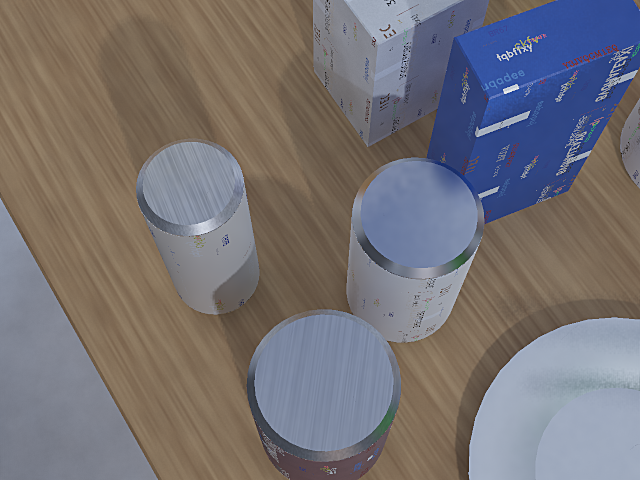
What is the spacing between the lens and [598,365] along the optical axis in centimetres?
54.9

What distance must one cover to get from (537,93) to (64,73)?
1.113ft

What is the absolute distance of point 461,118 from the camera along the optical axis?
0.473 meters

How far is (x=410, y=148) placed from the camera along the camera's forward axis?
61.4 cm

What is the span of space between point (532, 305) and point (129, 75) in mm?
307

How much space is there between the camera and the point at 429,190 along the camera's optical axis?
46.8cm

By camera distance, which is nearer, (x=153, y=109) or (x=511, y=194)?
(x=511, y=194)

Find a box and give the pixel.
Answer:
(534,98)

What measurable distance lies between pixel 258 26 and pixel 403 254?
0.861 feet

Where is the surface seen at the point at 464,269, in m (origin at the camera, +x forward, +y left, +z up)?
(0.472, -0.073, -0.015)

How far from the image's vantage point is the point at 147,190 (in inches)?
17.92

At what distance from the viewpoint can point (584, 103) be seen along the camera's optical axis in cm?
47.9

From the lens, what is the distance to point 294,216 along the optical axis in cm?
59.6

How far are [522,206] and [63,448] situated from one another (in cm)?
95.2

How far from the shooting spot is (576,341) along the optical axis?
1.807ft

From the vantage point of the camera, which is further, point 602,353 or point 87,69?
point 87,69

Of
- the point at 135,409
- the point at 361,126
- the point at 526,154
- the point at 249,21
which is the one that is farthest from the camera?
the point at 249,21

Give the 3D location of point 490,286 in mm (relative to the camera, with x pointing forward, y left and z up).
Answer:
(578, -105, -29)
